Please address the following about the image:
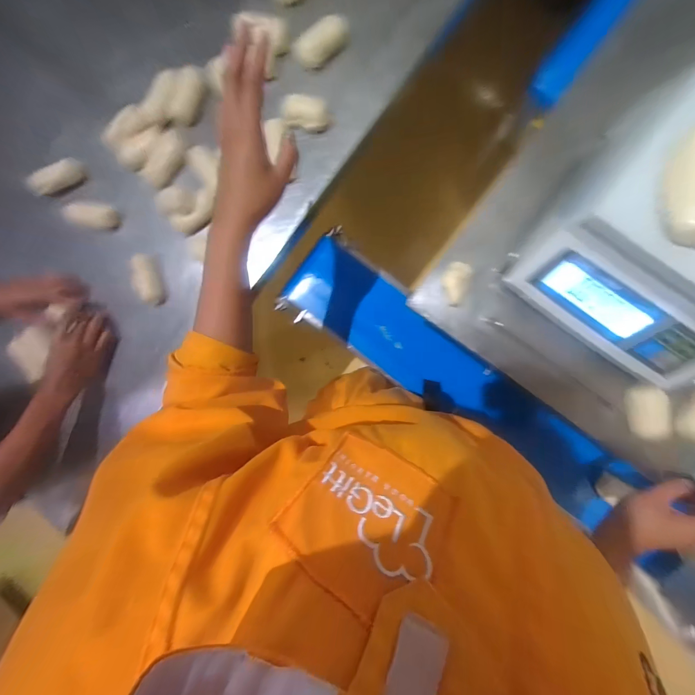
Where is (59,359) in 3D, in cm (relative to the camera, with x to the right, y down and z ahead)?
(-49.5, 2.1, 52.3)

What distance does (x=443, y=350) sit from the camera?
90.2 centimetres

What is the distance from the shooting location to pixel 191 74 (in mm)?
516

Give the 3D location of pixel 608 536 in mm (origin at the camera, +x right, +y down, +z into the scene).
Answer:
(329, 239, 384)

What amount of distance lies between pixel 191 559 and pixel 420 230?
148.7cm

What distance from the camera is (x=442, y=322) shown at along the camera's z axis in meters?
0.453

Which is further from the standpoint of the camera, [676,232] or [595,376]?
[595,376]

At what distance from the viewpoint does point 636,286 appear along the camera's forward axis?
1.107 feet

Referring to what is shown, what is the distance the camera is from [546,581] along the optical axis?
17.9 centimetres

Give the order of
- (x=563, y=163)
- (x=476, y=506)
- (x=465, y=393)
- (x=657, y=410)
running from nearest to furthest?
1. (x=476, y=506)
2. (x=657, y=410)
3. (x=563, y=163)
4. (x=465, y=393)

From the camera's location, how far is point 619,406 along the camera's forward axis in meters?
0.422

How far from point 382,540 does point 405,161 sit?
1.378 metres

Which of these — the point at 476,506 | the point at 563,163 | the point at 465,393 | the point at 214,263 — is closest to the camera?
the point at 476,506

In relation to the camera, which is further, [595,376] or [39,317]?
[39,317]

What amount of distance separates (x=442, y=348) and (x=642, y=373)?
522 millimetres

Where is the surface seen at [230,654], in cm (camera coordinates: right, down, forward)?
(-4.4, 11.5, 11.4)

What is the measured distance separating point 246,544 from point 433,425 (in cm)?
17.5

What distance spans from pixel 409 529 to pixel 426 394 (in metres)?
0.371

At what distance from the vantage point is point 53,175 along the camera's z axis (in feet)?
1.689

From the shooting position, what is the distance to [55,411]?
0.543 metres

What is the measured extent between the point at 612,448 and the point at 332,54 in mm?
773

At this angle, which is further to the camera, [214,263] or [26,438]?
[26,438]

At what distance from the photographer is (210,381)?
1.048 ft
